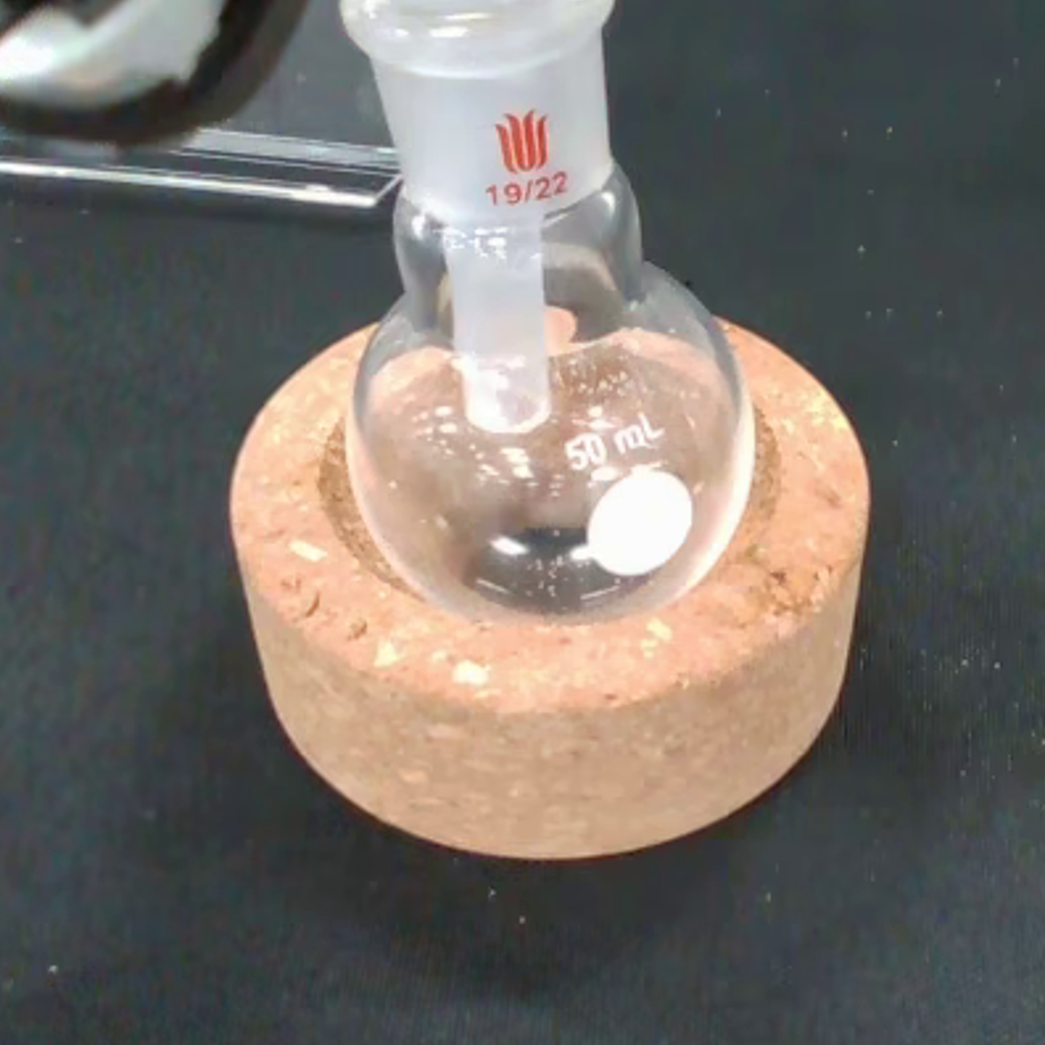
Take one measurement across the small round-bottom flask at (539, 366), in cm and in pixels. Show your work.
Actual span: about 6.5 cm
Edges: (490, 14), (574, 618)
Span in pixels = sqrt((574 - 490)^2 + (618 - 14)^2) = 610 px
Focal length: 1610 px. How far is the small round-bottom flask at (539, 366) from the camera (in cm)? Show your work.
Depth = focal length * actual span / span in pixels = 1610 * 6.5 / 610 = 17.2 cm
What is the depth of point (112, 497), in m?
0.235
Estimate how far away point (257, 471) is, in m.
0.198
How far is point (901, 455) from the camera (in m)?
0.253
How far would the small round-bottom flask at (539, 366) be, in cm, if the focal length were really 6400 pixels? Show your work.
Depth = focal length * actual span / span in pixels = 6400 * 6.5 / 610 = 68.2 cm
